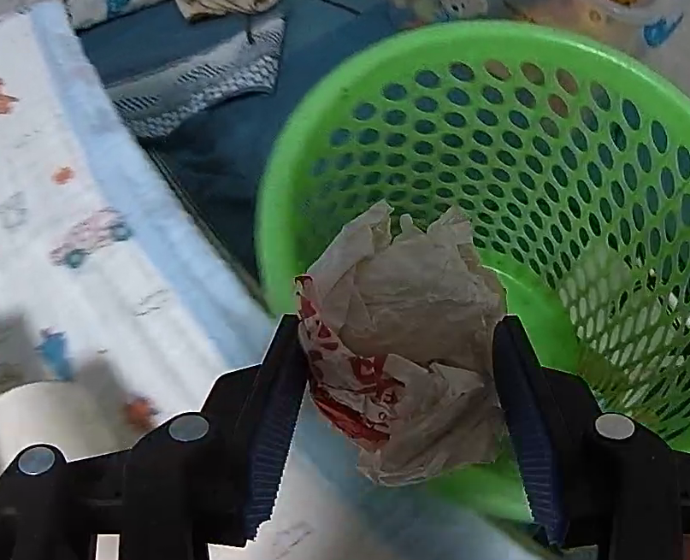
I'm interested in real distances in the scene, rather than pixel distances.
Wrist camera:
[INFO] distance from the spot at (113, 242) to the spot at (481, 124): 24.5 centimeters
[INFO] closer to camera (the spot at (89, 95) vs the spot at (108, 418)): the spot at (108, 418)
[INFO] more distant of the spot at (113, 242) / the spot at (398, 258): the spot at (113, 242)
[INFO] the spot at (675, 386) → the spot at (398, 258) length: 22.2 centimeters
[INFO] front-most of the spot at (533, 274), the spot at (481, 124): the spot at (481, 124)
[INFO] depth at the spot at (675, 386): 24.8 centimeters
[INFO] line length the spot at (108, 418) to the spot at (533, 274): 36.9 centimeters
